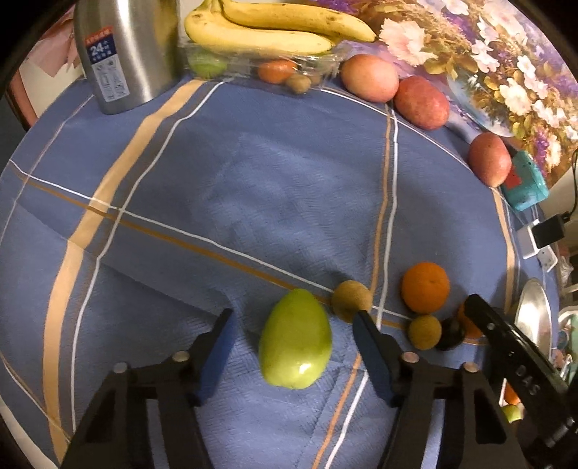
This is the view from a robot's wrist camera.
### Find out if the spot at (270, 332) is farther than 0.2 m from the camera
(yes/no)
no

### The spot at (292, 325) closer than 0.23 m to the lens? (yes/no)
yes

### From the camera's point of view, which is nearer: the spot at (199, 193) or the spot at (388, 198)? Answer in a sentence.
From the camera's viewpoint, the closer of the spot at (199, 193) and the spot at (388, 198) is the spot at (199, 193).

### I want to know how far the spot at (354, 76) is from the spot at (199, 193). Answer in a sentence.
The direct distance between the spot at (354, 76) and the spot at (199, 193) works out to 0.218 m.

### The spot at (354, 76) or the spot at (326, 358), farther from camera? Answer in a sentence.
Of the two, the spot at (354, 76) and the spot at (326, 358), the farther is the spot at (354, 76).

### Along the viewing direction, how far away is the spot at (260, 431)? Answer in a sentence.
The distance from the camera to the spot at (260, 431) is 0.103 m.

